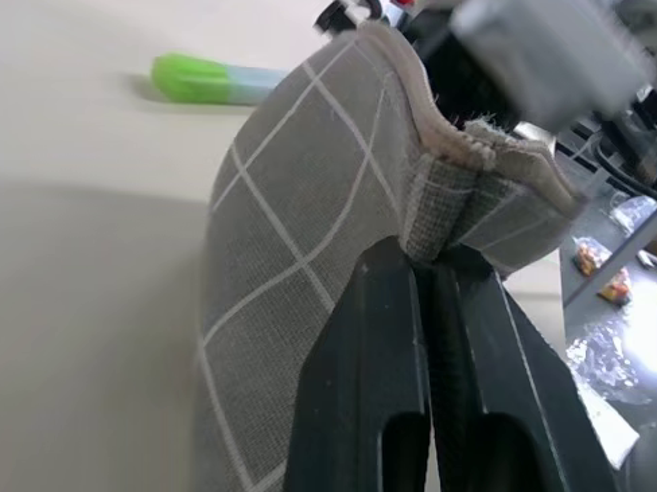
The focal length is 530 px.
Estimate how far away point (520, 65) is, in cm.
15.0
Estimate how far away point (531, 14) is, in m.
0.143
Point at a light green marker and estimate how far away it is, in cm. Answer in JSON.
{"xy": [189, 79], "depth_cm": 28.5}
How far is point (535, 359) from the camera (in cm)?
6.4
